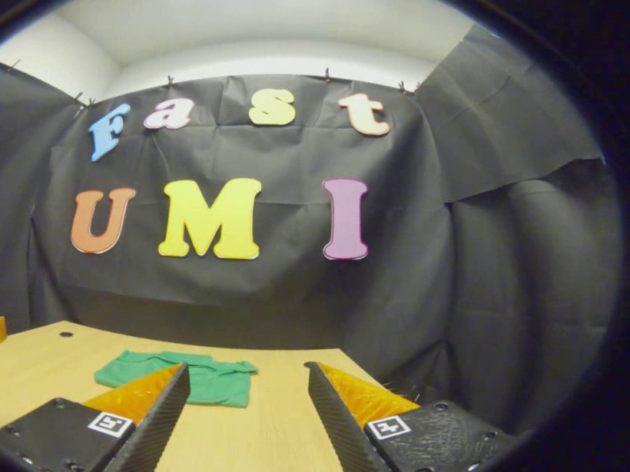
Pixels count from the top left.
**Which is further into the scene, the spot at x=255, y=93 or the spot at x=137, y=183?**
The spot at x=255, y=93 is deeper.

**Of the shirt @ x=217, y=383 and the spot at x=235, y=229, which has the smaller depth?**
The shirt @ x=217, y=383.

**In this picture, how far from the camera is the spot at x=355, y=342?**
It's about 78.9cm away.

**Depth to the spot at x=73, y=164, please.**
Somewhere near 68.0cm.

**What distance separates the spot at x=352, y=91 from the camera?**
It's roughly 102.4cm from the lens.

